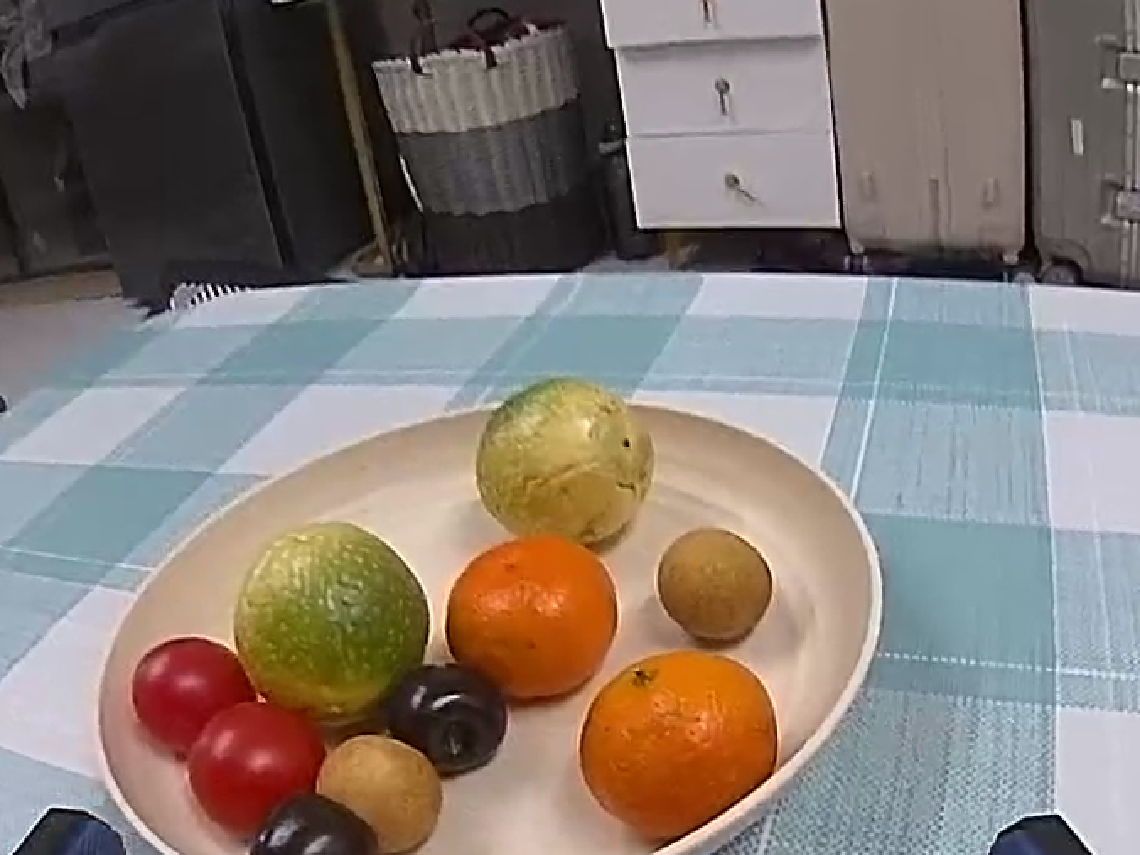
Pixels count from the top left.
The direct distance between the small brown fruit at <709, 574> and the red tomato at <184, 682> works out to 129 mm.
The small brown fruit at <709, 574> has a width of 28 mm.
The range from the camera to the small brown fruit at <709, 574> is 246 mm.
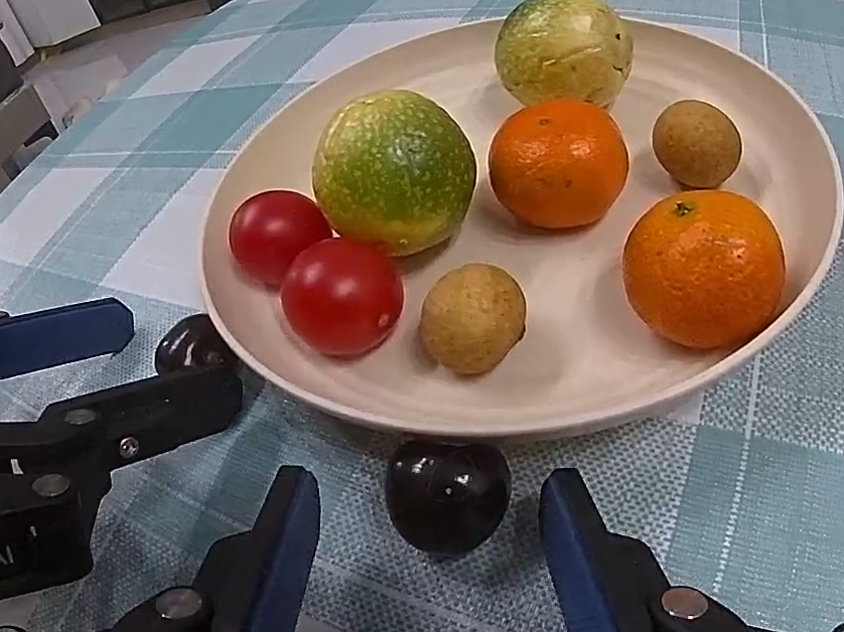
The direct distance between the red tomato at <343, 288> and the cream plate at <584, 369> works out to 64 mm.
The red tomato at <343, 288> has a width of 32 mm.
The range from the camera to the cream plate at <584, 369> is 150 mm.
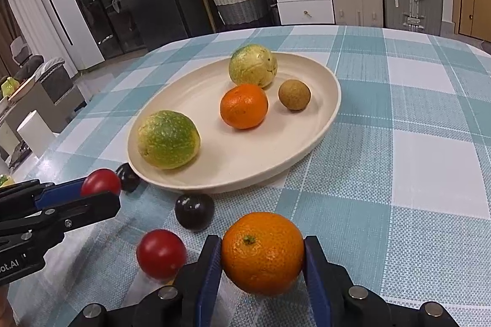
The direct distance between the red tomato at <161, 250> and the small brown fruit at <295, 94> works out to 159 mm.
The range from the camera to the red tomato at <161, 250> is 137 mm.
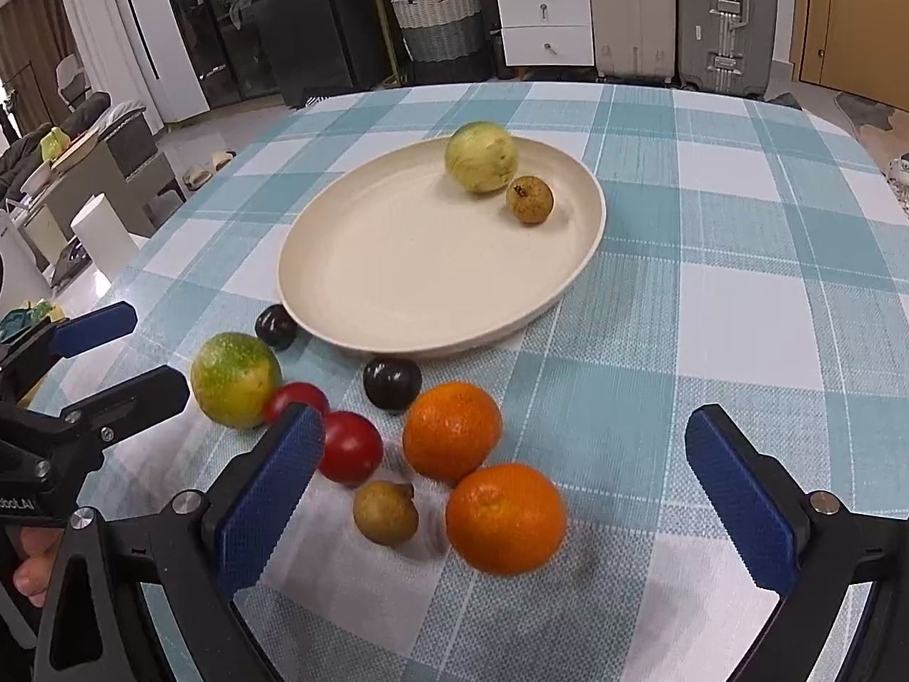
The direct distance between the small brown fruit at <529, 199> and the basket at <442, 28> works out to 1651 mm.
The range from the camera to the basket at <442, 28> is 1539 mm.
